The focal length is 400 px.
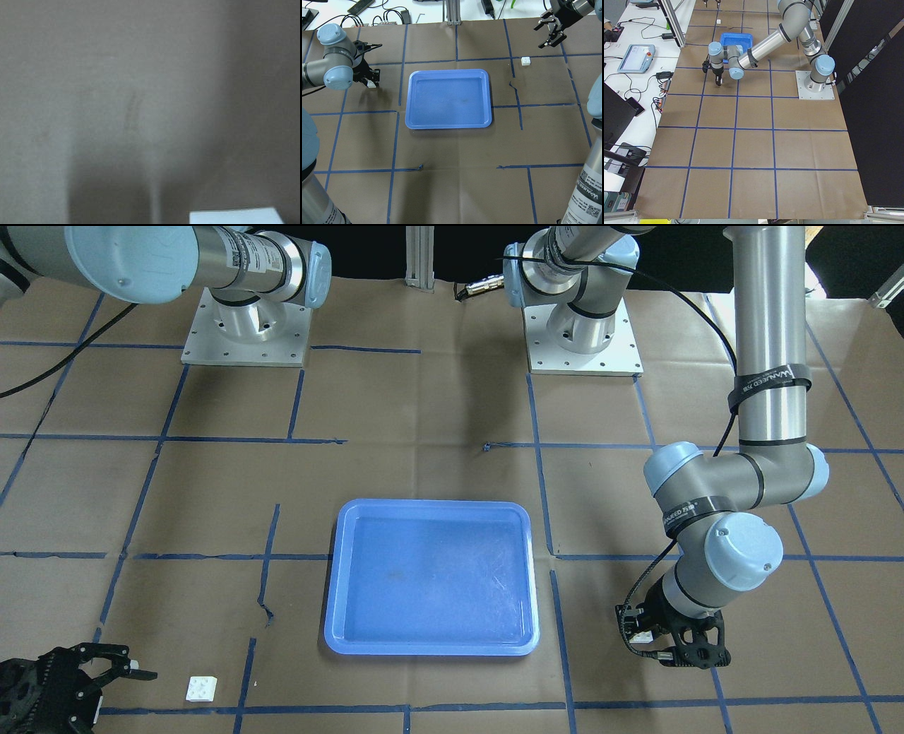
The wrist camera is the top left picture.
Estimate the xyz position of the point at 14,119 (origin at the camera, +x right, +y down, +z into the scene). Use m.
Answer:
(-0.054, 0.003, 0.165)

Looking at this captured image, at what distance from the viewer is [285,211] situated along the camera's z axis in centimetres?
15.6

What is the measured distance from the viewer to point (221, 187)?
0.519 ft

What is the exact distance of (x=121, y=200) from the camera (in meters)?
0.16

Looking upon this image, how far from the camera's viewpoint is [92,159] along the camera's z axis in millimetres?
163

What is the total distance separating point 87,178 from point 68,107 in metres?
0.03

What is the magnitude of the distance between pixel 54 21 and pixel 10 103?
3.7 centimetres

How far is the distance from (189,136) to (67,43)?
0.06 m

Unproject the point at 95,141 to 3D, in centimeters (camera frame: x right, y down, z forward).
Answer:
(-2.2, 1.2, 16.2)

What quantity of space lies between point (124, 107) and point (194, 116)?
28 millimetres

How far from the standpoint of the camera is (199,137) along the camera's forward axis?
157 mm

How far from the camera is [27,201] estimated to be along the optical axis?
168mm

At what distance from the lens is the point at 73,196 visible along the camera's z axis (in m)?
0.17

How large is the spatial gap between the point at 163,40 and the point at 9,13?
62 mm

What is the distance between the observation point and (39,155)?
0.17m

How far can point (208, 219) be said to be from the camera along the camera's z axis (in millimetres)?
148

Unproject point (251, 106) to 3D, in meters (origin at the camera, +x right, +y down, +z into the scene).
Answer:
(0.040, -0.002, 0.153)
